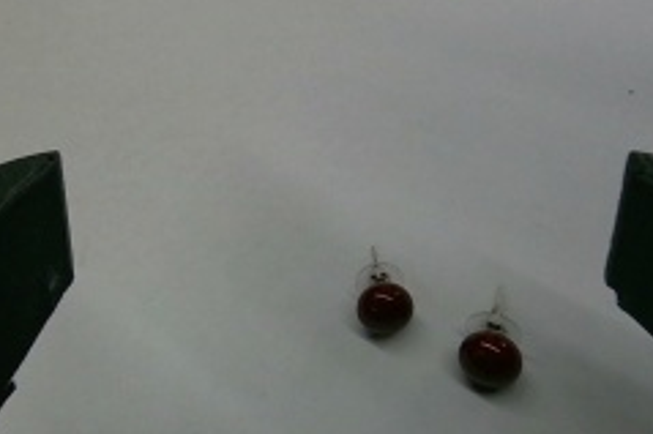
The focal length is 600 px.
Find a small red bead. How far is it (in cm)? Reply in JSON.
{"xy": [386, 301], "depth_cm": 12.1}
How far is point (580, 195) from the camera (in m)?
0.13
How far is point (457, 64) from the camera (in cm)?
16.3
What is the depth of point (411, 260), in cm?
13.3
